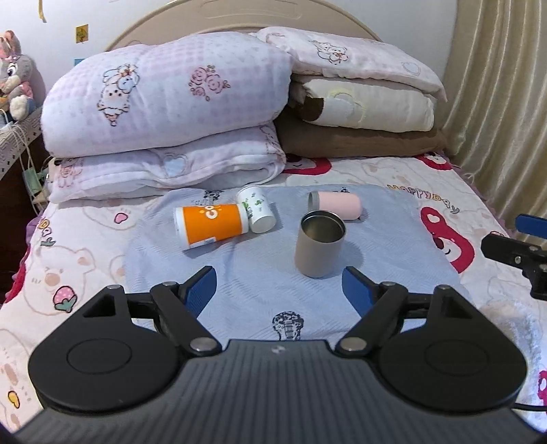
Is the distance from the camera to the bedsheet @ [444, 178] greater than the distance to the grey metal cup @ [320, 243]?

Yes

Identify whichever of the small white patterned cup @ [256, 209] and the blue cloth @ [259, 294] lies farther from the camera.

small white patterned cup

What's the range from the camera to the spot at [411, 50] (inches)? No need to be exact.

38

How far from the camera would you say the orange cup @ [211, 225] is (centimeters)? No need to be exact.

45

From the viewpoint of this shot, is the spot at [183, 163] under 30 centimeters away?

No

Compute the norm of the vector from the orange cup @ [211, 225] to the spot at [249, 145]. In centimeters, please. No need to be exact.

23

